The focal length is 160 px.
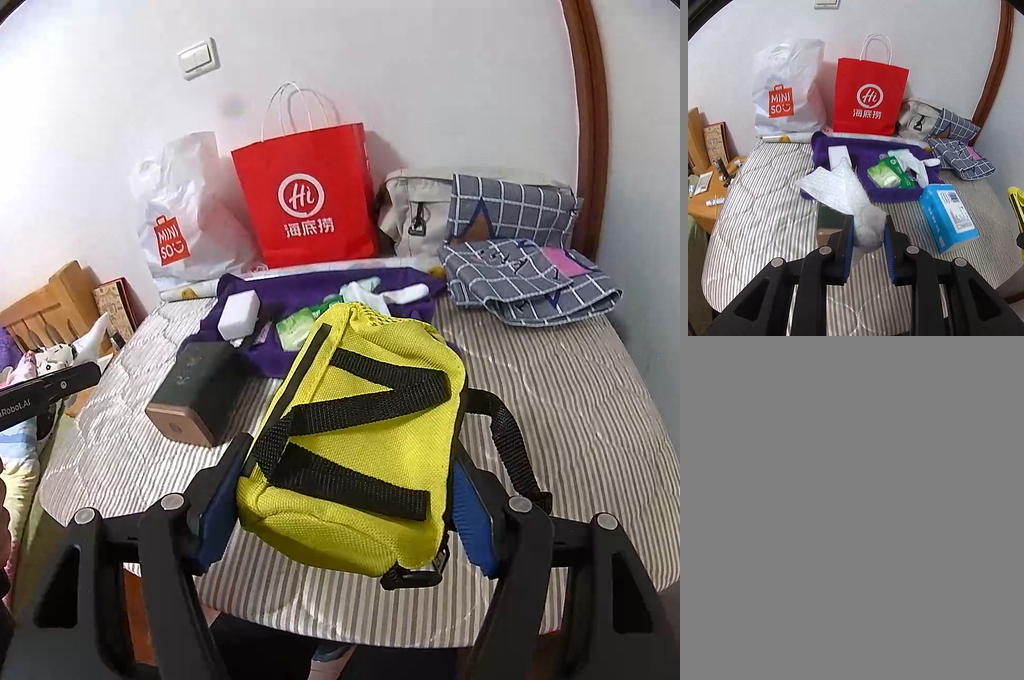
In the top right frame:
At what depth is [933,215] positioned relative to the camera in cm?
30.6

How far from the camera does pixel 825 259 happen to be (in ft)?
0.227

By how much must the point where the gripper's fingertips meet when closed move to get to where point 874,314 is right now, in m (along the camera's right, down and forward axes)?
(0.015, 0.192, 0.047)

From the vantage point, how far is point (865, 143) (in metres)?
0.493

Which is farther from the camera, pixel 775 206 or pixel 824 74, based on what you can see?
pixel 824 74

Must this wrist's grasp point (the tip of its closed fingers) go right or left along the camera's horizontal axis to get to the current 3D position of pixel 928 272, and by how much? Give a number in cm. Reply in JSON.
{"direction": "right", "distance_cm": 2.3}

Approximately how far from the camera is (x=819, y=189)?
13.0cm

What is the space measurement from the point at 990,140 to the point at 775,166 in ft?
3.034

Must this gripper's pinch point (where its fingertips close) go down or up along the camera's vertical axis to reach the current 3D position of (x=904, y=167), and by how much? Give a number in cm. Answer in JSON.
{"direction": "up", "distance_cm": 4.7}

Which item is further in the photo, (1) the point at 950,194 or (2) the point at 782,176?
(2) the point at 782,176

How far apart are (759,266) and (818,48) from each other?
21.66 inches

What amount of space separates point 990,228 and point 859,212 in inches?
18.13

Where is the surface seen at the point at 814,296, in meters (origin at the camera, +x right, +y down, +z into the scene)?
(-0.017, 0.049, 0.045)

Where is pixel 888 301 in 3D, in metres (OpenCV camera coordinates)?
(0.051, 0.224, 0.193)

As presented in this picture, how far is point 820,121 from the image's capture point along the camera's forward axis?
52.0cm

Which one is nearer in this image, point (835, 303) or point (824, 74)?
point (835, 303)

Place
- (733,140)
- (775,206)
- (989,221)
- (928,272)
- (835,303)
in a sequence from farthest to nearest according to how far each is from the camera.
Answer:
(733,140), (989,221), (775,206), (835,303), (928,272)

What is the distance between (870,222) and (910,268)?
48 millimetres

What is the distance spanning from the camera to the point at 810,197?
1.105ft

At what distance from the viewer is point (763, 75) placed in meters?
0.364

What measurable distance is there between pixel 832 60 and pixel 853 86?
0.158m

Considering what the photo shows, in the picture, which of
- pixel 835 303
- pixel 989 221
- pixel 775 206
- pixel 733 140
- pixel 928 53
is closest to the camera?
pixel 835 303

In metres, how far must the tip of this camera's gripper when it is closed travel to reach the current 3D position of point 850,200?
0.024

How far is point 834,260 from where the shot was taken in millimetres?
72

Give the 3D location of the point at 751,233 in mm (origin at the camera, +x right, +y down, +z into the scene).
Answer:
(-217, 126, 252)

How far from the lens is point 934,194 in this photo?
320 millimetres

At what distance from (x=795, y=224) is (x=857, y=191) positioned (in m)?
0.227
